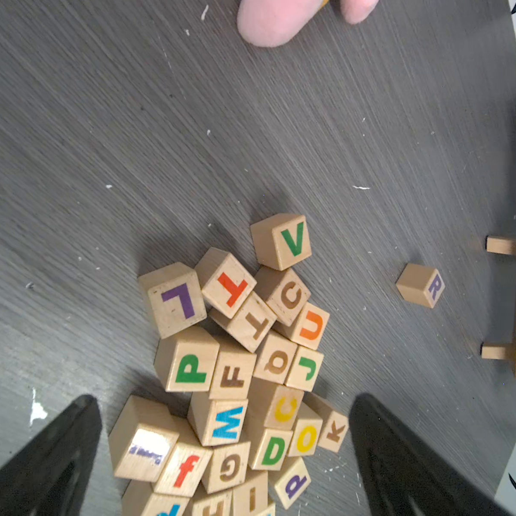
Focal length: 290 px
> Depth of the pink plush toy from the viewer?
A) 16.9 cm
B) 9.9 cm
A) 16.9 cm
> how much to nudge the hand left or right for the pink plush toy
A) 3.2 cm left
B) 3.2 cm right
B) 3.2 cm right
